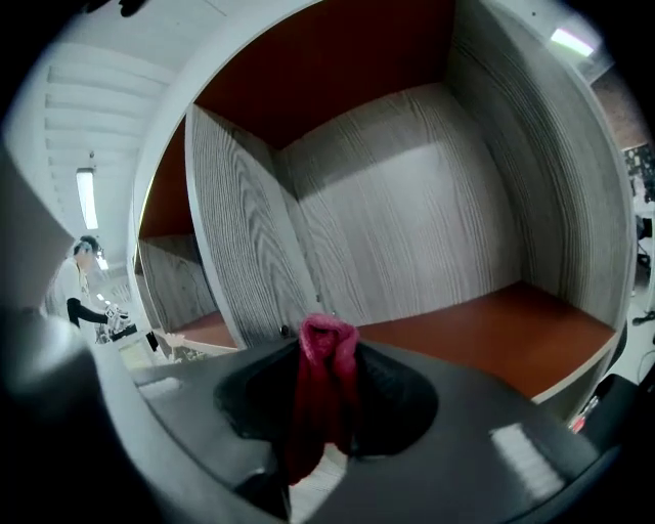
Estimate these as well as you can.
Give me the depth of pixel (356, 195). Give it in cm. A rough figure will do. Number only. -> 17
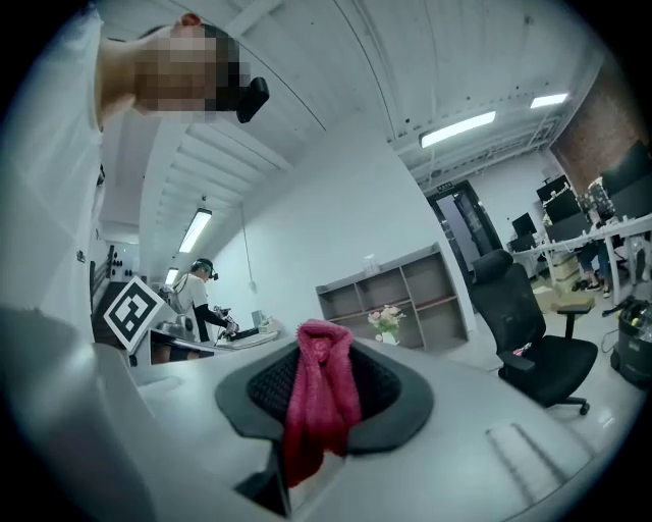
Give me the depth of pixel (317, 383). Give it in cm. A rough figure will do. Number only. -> 9
